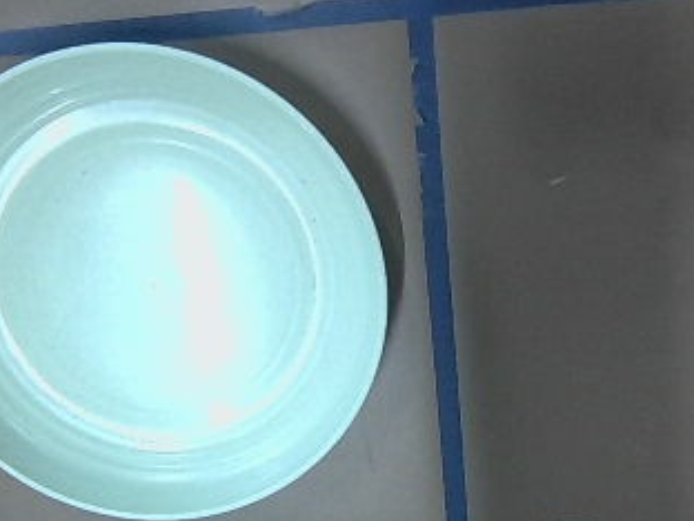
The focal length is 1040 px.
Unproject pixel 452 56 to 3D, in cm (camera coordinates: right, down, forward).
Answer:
(4.2, -8.0, 41.5)

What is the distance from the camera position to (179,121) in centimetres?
42.0

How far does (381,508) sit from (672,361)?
0.477 ft

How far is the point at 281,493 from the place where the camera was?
1.534 ft

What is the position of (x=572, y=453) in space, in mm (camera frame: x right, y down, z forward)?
(101, 86, 454)

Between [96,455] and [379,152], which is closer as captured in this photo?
[379,152]

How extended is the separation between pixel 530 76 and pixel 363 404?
155 mm

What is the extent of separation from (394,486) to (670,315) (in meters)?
0.143

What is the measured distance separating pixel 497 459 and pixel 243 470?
112mm

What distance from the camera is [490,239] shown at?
1.418ft

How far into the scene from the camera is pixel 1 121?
1.376ft

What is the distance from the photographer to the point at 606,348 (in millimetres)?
441

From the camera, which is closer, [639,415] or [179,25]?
[179,25]

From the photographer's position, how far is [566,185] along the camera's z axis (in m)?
0.424

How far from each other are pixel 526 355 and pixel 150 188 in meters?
0.172

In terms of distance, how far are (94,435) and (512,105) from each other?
0.226 m

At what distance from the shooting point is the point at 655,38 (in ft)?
1.339

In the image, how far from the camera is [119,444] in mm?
456

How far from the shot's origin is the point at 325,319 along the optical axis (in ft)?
1.422

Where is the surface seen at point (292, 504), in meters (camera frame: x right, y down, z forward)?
(-0.025, 0.111, 0.468)
